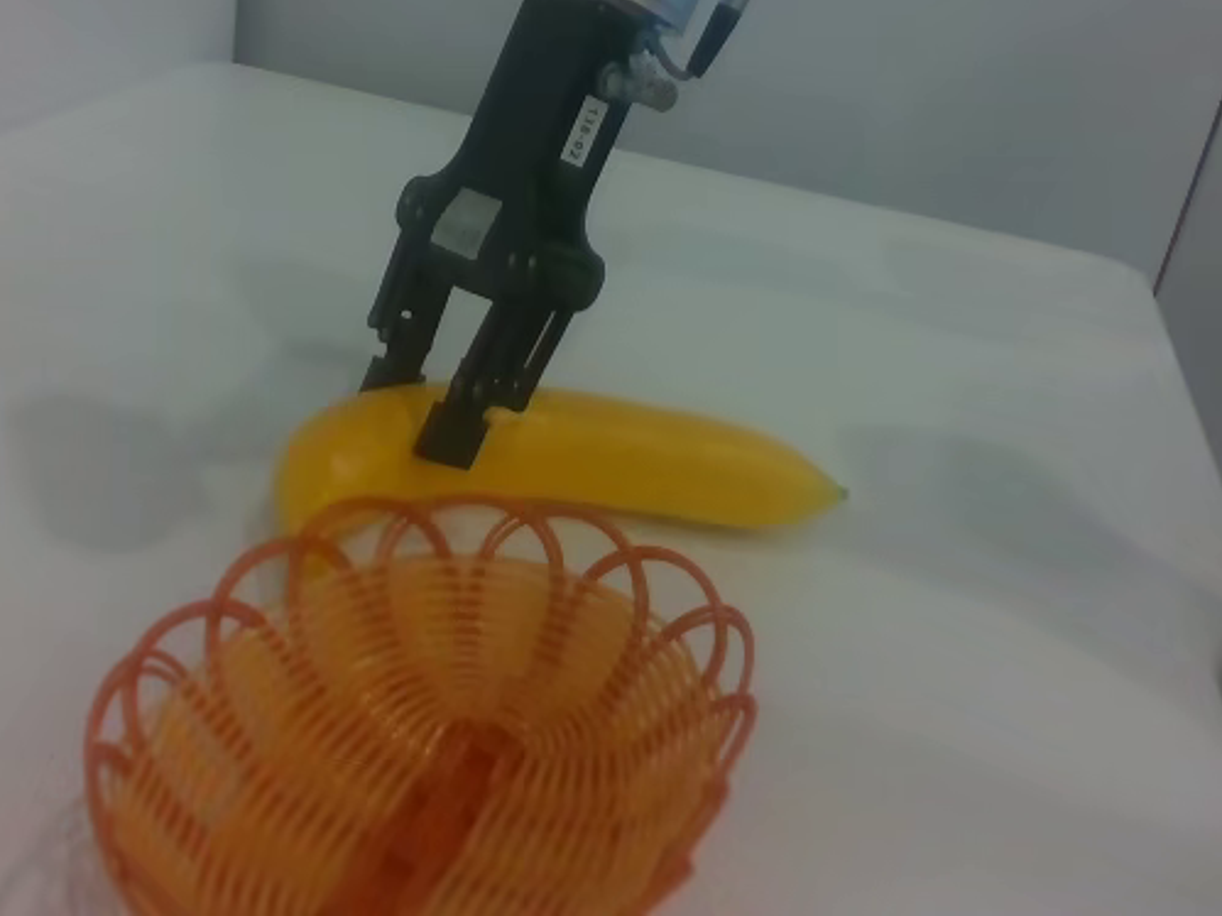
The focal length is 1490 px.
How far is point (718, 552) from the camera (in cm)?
52.3
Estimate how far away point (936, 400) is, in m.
0.67
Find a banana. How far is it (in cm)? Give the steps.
Pixel: (642, 454)
Opposite edges: (280, 458), (804, 455)
Size in the image = √((804 − 280)² + (458 − 455)²) = 524 px
True size ≈ 18.8 cm
Distance = focal length × true size ÷ size in the image = 1490 × 18.8 ÷ 524 = 53.5 cm
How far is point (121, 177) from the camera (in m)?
0.81
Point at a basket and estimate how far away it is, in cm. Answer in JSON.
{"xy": [422, 745], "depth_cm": 37.8}
